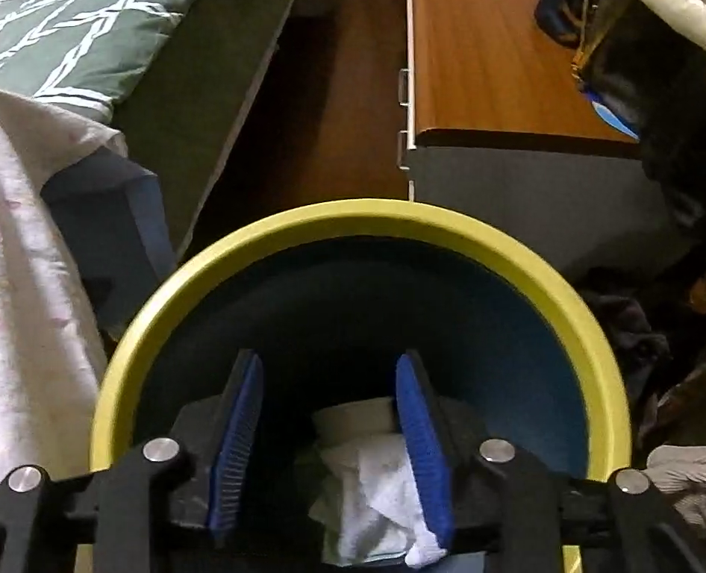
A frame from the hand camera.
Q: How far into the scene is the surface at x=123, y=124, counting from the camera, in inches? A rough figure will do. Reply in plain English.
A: The surface at x=123, y=124 sits 24 inches from the camera.
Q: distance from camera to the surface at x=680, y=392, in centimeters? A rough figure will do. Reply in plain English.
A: The surface at x=680, y=392 lies at roughly 44 centimeters from the camera.
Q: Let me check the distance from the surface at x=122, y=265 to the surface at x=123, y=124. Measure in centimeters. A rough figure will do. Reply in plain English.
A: Measured in 3D, the distance from the surface at x=122, y=265 to the surface at x=123, y=124 is 29 centimeters.
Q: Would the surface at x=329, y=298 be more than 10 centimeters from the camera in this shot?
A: Yes.
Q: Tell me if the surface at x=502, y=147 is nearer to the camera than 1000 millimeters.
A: Yes.
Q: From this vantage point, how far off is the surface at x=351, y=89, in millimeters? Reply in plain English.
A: The estimated depth of the surface at x=351, y=89 from the camera is 1465 millimeters.
